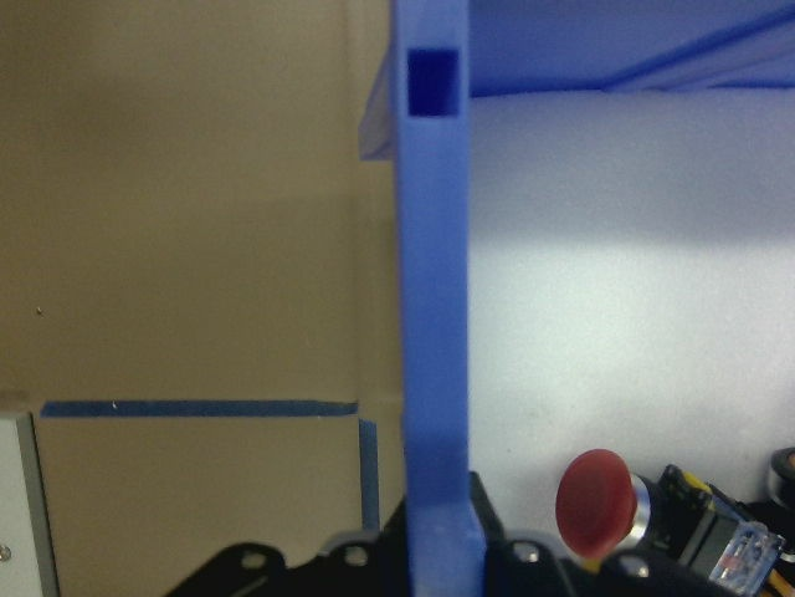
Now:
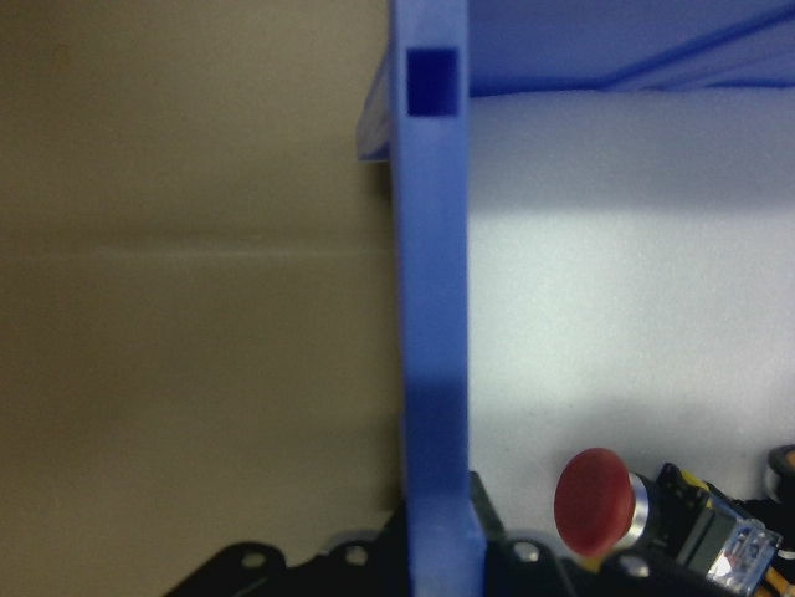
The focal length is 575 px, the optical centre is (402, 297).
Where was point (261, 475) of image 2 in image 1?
[209, 155]
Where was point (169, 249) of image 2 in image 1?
out of view
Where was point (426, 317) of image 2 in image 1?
moved
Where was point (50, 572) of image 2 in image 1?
[29, 245]
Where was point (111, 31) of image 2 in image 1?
out of view
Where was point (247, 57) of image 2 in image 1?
out of view
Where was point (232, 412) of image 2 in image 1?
[182, 92]
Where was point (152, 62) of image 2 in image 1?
out of view
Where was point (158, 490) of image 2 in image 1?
[119, 167]
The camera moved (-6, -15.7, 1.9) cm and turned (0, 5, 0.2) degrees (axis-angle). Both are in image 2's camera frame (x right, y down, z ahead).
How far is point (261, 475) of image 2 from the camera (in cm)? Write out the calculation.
In image 1: (209, 155)
Lens distortion: small
Without the rotation = (209, 155) rotated by (0, -5, -0.2) degrees = (151, 151)
Disparity in y = 151 - 475 = -324 px
Pixels from centre = 151 - 297 = -146 px
Depth = (focal length * move down - pixels from centre * move ahead) / disparity = (575 * (-15.7) - (-146) * 1.9) / (-324) = (-9027.5 - (-277.4)) / (-324) = -8750.1 / (-324) = 27.0 cm
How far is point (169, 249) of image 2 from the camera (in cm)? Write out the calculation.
In image 1: out of view, so can't triangulate
Estimated depth: about 24.9 cm
